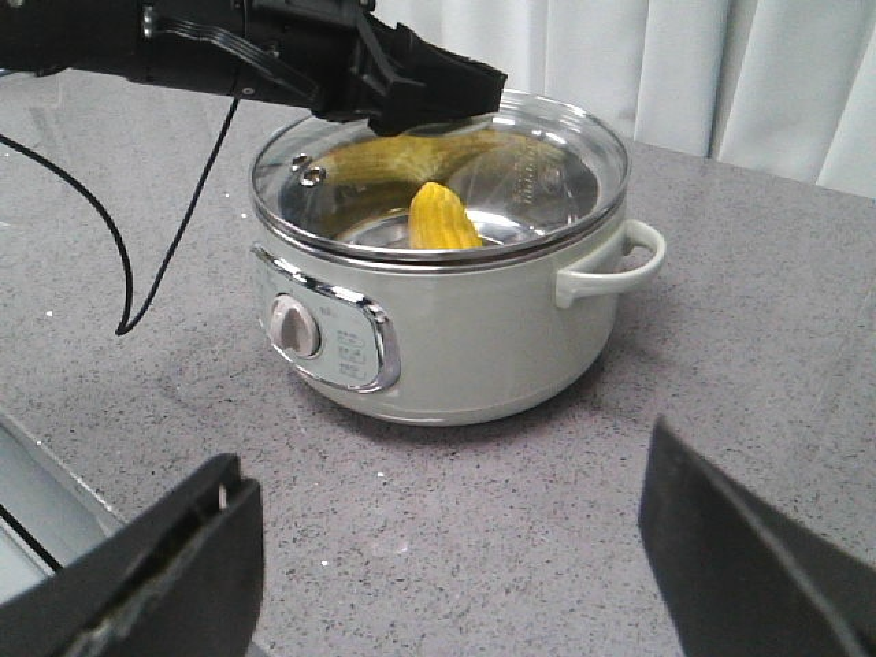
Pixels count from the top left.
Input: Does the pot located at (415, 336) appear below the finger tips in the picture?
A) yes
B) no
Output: B)
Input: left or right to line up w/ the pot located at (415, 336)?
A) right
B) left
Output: B)
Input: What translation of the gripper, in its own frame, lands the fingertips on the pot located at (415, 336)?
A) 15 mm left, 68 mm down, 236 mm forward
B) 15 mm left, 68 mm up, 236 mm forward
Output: A)
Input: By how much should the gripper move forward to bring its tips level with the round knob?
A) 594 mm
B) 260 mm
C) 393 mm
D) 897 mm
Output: B)
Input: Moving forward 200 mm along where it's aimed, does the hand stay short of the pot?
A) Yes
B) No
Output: A)
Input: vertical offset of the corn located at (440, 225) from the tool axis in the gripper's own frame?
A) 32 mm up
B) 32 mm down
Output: B)
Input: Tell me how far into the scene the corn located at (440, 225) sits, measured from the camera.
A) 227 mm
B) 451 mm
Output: B)
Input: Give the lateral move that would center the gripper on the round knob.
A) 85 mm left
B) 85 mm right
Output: A)
